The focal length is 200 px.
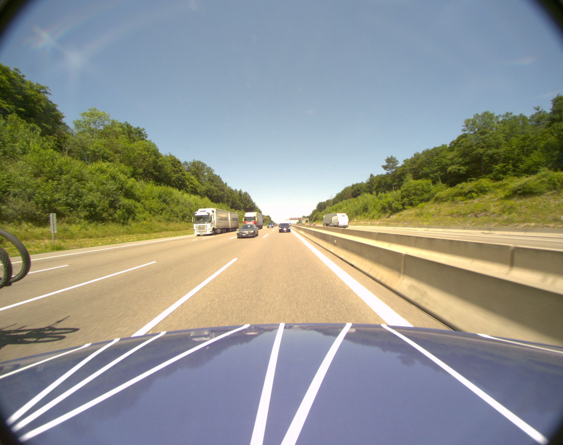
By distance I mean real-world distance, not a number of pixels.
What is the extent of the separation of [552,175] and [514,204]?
551 centimetres

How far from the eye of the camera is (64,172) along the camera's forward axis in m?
22.3

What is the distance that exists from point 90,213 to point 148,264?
20732 mm

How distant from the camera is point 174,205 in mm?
43653

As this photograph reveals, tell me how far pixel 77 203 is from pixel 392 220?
63.4 m

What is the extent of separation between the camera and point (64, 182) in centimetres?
2165

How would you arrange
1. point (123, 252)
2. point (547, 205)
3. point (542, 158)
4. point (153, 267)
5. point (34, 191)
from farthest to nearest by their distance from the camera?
1. point (542, 158)
2. point (547, 205)
3. point (34, 191)
4. point (123, 252)
5. point (153, 267)

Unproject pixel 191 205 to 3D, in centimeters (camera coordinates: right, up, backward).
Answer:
(-2421, 508, -5252)

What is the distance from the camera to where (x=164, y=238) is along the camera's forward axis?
86.7 ft

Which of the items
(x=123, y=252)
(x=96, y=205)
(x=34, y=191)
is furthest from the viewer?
(x=96, y=205)

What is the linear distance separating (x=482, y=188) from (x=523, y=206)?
10.6m

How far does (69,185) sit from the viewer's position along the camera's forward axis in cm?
2217

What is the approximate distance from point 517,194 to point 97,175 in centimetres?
6299

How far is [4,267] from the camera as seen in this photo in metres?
2.45

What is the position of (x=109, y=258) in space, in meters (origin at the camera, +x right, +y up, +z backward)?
(-9.51, -1.85, -10.84)

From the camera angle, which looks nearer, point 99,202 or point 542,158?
point 99,202

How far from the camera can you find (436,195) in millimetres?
49484

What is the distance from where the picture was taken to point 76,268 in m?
8.53

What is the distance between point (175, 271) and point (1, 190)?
21.8 metres

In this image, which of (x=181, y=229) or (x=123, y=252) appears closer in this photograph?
(x=123, y=252)

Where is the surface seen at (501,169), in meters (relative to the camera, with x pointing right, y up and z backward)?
(50.02, 12.55, -45.19)

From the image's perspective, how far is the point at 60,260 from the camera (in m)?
10.7

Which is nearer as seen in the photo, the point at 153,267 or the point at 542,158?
the point at 153,267
